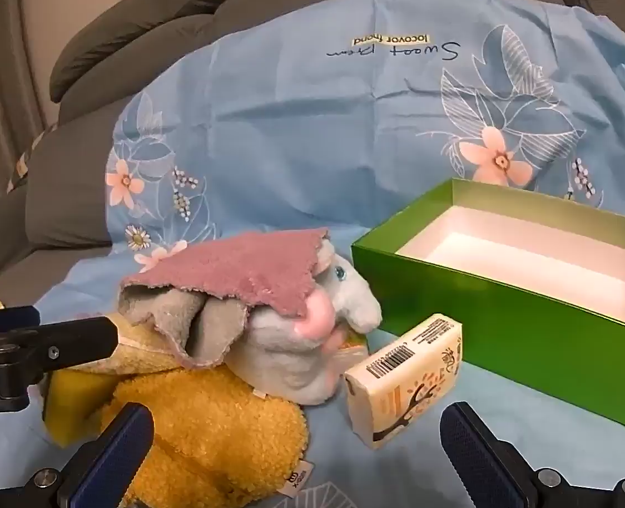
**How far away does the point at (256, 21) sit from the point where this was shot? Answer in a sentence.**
The depth is 53.9 cm.

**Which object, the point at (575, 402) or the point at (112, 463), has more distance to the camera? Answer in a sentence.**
My answer is the point at (575, 402).

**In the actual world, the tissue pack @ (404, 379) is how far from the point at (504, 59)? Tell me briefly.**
Just about 37.1 cm.

